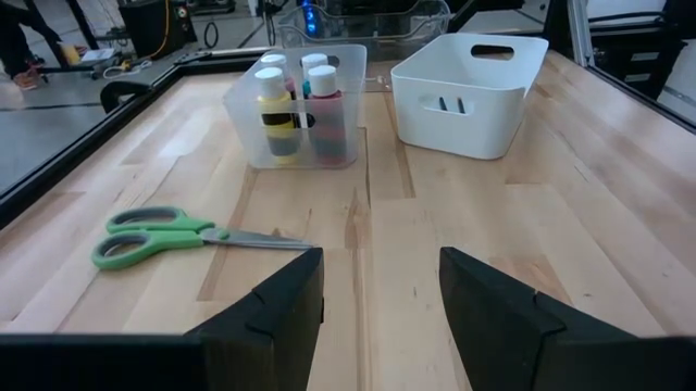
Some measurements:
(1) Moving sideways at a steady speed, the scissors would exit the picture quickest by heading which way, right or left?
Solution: left
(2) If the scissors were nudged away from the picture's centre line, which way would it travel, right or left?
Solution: left
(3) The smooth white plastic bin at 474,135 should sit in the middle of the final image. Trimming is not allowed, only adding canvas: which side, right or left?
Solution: right
